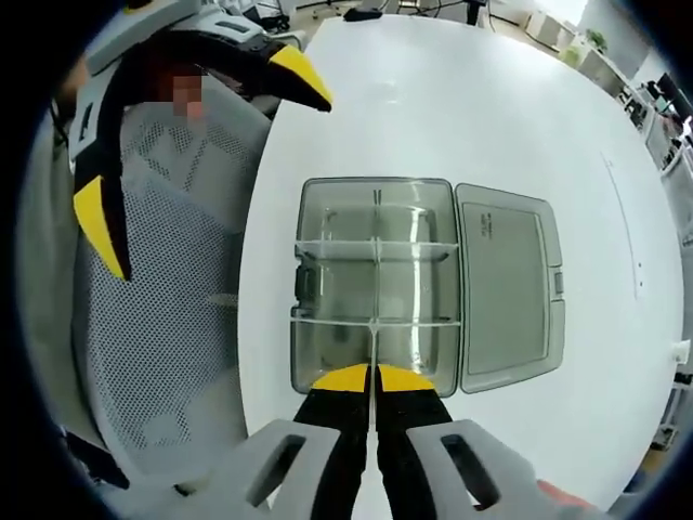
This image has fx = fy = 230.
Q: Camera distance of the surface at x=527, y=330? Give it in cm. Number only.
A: 16.1
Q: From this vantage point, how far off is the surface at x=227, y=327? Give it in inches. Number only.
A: 8.5
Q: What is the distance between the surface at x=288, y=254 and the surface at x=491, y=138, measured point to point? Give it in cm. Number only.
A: 27.2
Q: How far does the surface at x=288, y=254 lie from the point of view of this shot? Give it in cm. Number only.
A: 20.8
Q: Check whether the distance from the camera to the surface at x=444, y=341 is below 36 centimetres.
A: Yes.
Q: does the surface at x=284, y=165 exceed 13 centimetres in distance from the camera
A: Yes.
